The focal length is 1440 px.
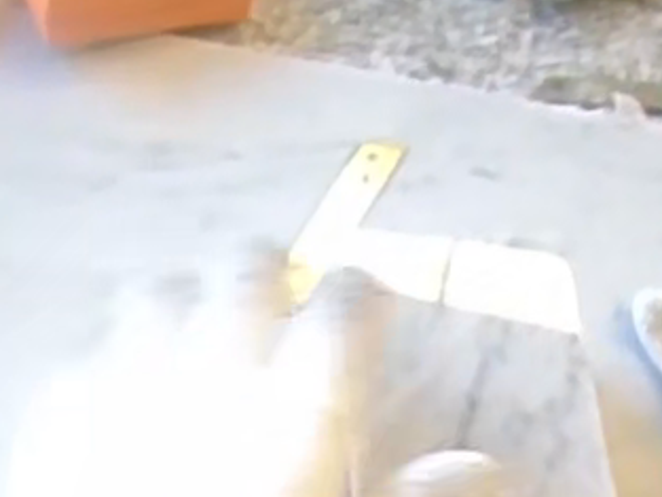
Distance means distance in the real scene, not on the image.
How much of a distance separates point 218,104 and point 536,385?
0.230m

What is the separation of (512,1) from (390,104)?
91 millimetres

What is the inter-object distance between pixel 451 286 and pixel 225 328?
0.097 m

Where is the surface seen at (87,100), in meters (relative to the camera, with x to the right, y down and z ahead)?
(-0.100, -0.061, 0.602)

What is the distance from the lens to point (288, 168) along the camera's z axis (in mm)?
590

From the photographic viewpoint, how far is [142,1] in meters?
0.615

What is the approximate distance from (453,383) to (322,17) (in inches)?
10.57

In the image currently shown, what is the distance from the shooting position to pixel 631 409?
53.4 cm

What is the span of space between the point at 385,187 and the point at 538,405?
17.7 cm

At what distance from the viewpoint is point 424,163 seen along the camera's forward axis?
597 mm

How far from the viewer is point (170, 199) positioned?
1.882ft

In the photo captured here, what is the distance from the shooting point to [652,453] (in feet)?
1.721

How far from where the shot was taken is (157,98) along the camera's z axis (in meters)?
0.607

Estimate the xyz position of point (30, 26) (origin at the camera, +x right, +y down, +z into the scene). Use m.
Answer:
(-0.128, -0.095, 0.626)

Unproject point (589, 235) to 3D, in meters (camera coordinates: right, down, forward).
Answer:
(0.106, -0.005, 0.582)

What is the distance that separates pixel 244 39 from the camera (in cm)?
64.4

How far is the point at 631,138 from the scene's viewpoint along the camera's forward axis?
0.599 metres

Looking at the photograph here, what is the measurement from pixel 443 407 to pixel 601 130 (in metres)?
0.220
